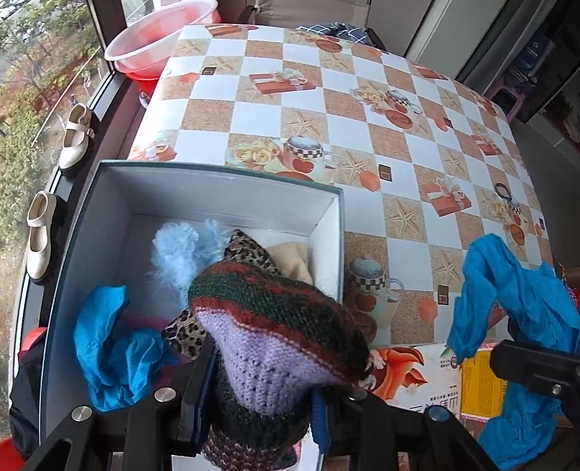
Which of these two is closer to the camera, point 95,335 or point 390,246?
point 95,335

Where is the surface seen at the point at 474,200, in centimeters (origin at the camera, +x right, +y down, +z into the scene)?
(30.3, -6.7, 39.1)

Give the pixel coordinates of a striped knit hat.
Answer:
[279, 324]

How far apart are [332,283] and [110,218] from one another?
0.20 metres

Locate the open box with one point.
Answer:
(220, 185)

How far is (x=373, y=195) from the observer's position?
1.133ft

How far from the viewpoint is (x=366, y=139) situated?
1.256 feet

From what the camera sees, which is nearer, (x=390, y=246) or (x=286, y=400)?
(x=286, y=400)

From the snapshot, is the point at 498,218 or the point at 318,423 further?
the point at 498,218

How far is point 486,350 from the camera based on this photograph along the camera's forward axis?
7.80 inches

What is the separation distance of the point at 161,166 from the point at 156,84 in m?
0.78

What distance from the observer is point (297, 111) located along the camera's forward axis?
0.38m

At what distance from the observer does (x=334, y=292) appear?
194 millimetres

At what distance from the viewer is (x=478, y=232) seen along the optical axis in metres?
0.37

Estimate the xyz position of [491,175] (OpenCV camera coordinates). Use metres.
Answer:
(0.384, -0.125, 0.429)

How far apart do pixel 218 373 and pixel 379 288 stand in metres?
0.25

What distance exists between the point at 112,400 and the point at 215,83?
1.367ft

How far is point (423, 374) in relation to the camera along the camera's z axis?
0.21 metres

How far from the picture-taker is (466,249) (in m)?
0.35
